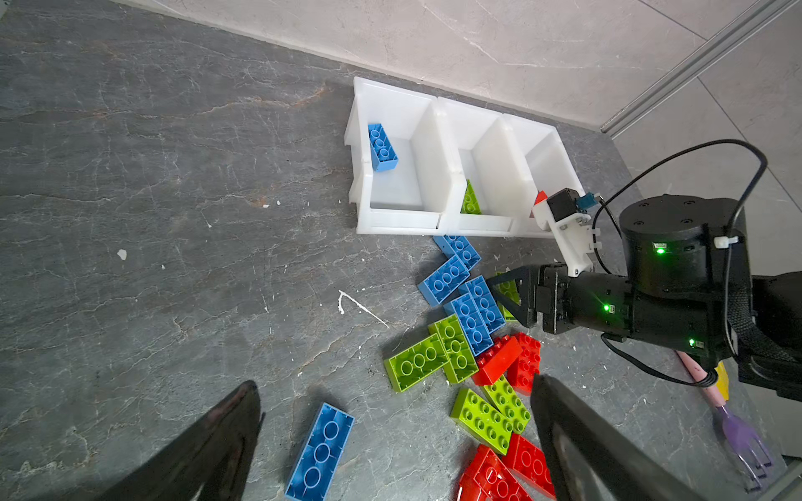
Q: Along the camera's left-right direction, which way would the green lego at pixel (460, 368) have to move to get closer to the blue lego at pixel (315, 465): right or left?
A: left
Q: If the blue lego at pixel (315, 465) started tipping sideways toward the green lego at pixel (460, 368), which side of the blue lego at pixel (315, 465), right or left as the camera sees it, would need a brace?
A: right
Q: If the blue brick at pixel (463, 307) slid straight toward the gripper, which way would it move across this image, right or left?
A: left
